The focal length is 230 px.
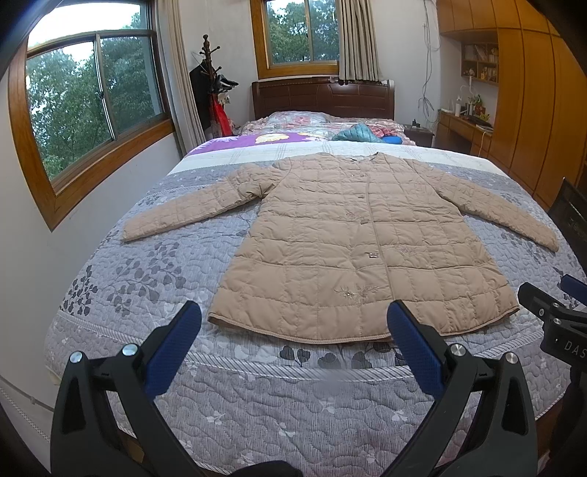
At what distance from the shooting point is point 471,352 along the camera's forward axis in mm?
229

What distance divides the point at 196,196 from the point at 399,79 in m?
3.072

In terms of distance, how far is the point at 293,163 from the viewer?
63.9 cm

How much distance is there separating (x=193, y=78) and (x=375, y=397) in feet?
8.658

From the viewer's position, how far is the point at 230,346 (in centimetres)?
28.3

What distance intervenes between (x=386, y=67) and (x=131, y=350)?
130.92 inches

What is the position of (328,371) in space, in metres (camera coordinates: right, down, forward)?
(0.042, 0.166, 0.251)

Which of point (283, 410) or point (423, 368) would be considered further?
point (283, 410)

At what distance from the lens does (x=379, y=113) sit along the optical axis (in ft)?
8.096

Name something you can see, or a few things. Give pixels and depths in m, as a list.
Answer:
- grey floral quilt [147,279]: 0.378 m
- coat rack [209,84]: 1.850 m
- tan quilted jacket [352,235]: 0.404 m

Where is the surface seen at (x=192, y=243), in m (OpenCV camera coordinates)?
(-0.219, 0.005, 0.446)

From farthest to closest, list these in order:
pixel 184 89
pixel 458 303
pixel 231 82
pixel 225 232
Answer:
pixel 231 82
pixel 184 89
pixel 225 232
pixel 458 303

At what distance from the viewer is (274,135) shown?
1224 millimetres

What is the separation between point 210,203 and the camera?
0.539m

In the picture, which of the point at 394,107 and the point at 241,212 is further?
the point at 394,107

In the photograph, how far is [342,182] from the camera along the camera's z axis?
54.8cm

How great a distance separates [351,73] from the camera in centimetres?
216.4

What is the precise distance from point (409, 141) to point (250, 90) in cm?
211.2
